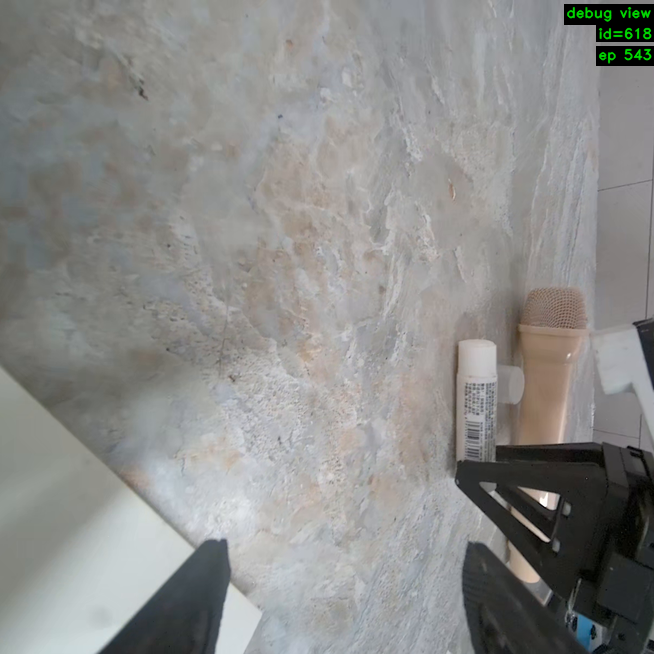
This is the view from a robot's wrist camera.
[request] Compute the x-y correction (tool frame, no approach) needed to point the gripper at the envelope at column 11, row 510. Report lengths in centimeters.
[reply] For a straight-on approach to the envelope at column 11, row 510, shift the end effector 8.7 cm left and 1.0 cm up.
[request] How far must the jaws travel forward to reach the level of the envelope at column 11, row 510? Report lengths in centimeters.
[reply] In the pointing direction, the distance still to close between the jaws and the envelope at column 11, row 510 is 0.7 cm.
